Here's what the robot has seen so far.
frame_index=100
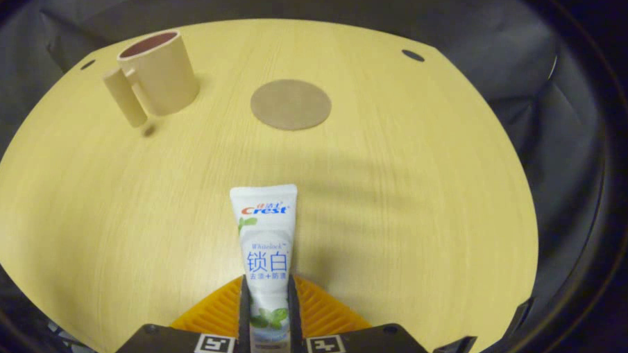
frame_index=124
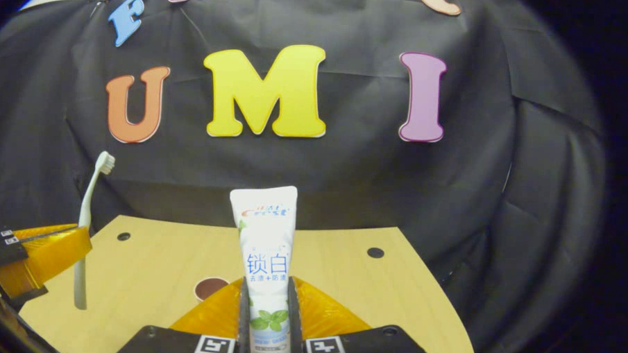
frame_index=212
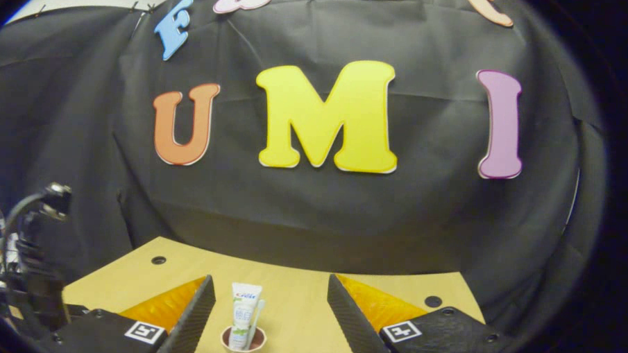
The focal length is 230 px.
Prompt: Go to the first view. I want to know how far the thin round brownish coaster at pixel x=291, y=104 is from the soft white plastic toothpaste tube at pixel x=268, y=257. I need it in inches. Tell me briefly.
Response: About 7.7 in.

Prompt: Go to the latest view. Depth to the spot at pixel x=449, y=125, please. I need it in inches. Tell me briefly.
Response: Looks like 17.8 in.

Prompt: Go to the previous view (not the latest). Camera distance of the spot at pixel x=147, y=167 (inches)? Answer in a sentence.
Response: The depth is 24.1 in.

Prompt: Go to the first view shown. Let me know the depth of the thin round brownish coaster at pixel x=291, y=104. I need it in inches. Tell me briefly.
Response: Estimated at 9.7 in.

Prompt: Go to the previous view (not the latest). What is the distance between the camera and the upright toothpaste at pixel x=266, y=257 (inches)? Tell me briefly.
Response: Looks like 4.7 in.

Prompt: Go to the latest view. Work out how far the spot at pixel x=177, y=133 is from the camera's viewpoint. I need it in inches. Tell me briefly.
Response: Estimated at 24.5 in.

